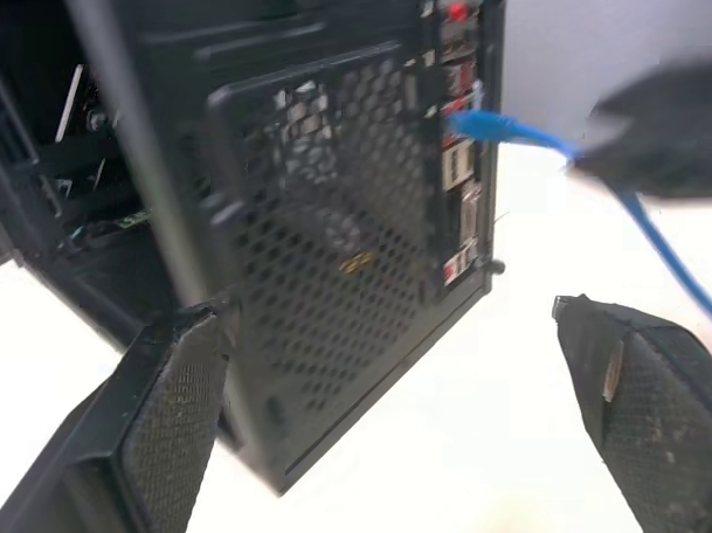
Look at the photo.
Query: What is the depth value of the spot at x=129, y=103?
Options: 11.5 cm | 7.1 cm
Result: 11.5 cm
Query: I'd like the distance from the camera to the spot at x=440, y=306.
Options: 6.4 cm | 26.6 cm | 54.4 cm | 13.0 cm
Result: 26.6 cm
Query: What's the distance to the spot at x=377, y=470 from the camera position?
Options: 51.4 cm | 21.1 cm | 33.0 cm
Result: 21.1 cm
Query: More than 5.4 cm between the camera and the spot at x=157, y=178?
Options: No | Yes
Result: Yes
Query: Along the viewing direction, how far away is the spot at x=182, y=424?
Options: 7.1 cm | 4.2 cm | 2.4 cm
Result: 7.1 cm
